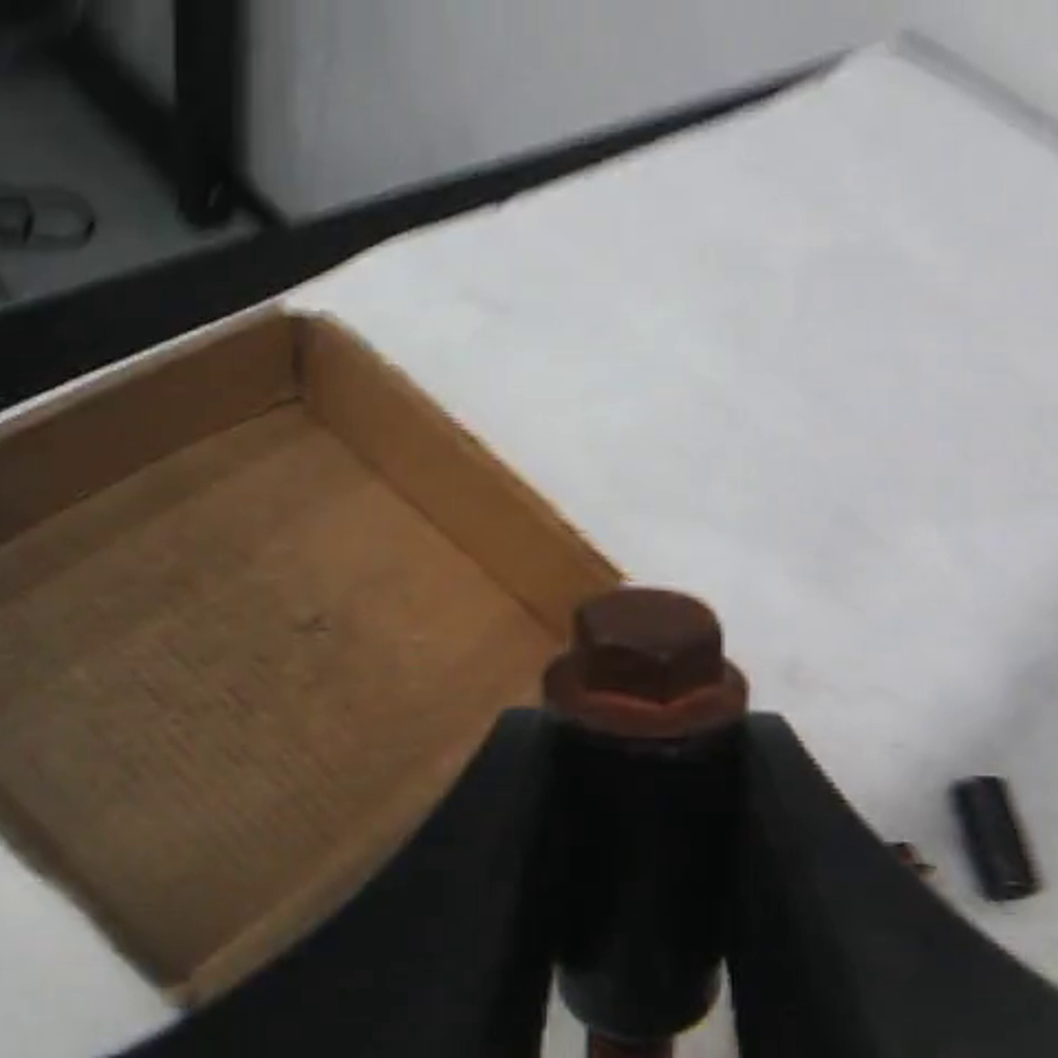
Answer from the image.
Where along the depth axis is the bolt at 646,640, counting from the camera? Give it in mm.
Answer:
104 mm
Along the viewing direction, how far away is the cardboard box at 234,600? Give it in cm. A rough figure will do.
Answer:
33 cm
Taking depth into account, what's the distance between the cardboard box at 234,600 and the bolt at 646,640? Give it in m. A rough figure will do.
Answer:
0.26 m
